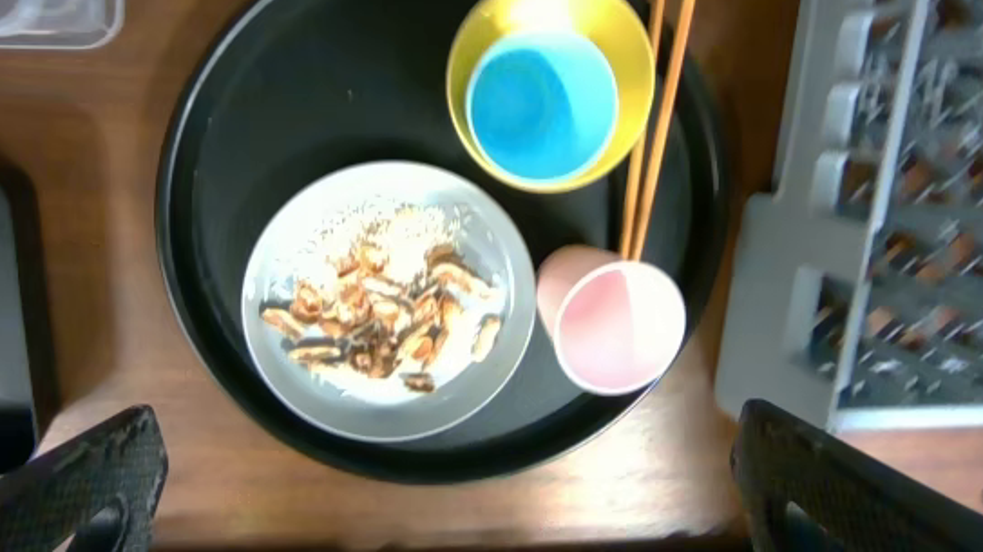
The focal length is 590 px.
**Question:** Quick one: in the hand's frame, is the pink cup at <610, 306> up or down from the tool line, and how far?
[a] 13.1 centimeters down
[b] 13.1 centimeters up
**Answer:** a

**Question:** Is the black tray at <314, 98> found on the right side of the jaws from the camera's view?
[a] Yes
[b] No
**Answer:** b

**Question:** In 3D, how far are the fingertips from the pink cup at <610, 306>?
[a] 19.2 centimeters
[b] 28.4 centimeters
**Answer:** b

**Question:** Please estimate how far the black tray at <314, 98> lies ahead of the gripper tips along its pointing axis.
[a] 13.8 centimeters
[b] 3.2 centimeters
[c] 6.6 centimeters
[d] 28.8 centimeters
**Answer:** d

